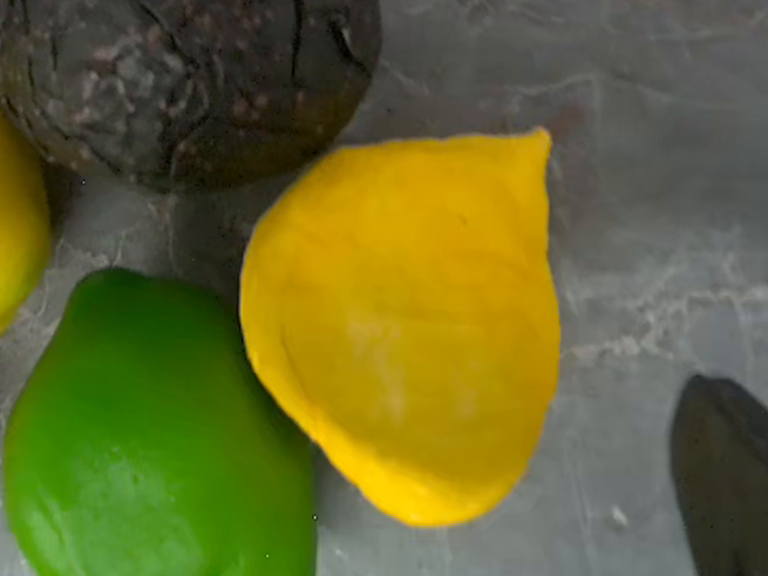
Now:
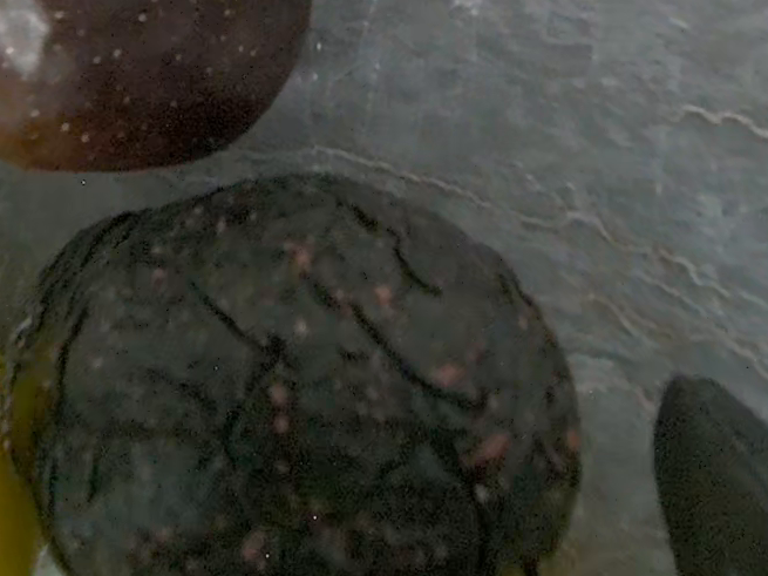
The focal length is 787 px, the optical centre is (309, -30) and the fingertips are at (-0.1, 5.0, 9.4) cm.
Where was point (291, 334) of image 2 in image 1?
out of view
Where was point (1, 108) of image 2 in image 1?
out of view
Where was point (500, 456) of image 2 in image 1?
out of view
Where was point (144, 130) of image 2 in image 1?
out of view
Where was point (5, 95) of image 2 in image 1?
out of view
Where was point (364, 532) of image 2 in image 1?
[220, 14]
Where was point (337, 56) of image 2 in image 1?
out of view
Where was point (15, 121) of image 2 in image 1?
out of view
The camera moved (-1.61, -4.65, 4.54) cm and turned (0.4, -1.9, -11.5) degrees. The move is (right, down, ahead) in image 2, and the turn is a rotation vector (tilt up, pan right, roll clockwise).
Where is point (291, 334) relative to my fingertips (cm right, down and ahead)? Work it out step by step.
In image 1: out of view, so can't triangulate
Estimated depth ≈ 8.3 cm
Right of the camera ≈ -0.2 cm
Down from the camera ≈ 3.6 cm
From the fingertips = (right, down, depth) - fingertips = (-0.2, 3.6, 8.3) - (-0.1, 5.0, 9.4) = (-0.1, -1.4, -1.1) cm
Is that point where the fingertips would close? maybe
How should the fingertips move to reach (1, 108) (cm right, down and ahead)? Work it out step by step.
In image 1: out of view, so can't triangulate
Estimated depth ≈ 10.2 cm
Right of the camera = (x - centre x) · depth / focal length = (1 - 309) · 10.2 / 787 = -4.0 cm
Down from the camera = (y - centre y) · depth / focal length = (108 - (-30)) · 10.2 / 787 = 1.8 cm
From the fingertips = (right, down, depth) - fingertips = (-4.0, 1.8, 10.2) - (-0.1, 5.0, 9.4) = (-3.9, -3.2, 0.8) cm
Is that point where the fingertips would close? no
